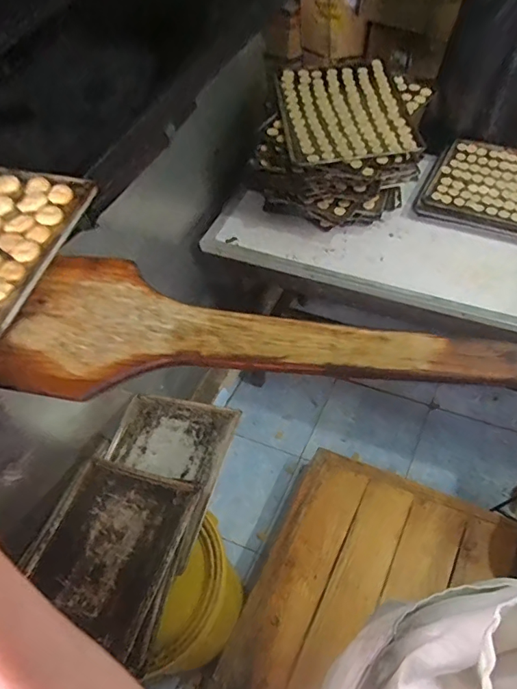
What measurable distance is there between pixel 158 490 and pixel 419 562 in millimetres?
887

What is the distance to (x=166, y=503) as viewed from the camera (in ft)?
3.813

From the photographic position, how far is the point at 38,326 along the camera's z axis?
0.565 meters

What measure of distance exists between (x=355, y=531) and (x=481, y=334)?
740 millimetres

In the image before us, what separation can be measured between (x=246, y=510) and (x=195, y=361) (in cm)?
132.3

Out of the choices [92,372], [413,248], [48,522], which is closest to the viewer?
[92,372]

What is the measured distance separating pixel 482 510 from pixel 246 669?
901 millimetres

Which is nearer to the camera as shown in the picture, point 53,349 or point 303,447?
point 53,349

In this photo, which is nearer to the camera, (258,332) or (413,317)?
(258,332)

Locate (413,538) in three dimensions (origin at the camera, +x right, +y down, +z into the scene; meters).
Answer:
(0.519, 0.649, 1.448)

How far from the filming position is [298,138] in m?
1.354

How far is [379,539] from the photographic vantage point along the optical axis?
143.5 centimetres

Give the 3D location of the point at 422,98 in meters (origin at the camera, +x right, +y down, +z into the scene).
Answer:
(0.468, -0.673, 1.416)

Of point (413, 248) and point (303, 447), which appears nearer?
point (413, 248)

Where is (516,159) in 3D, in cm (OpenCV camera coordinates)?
(80.7, -56.0, 151.4)

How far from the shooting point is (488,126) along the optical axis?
1.690 metres

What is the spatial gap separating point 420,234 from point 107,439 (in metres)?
1.074

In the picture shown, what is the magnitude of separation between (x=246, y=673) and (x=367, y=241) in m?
1.306

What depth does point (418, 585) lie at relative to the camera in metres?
1.390

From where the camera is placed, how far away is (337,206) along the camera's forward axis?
4.440 ft

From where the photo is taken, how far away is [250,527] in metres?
1.688

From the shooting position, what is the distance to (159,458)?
1.295 meters

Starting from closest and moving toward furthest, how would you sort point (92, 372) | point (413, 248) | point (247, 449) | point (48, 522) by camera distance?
1. point (92, 372)
2. point (48, 522)
3. point (413, 248)
4. point (247, 449)
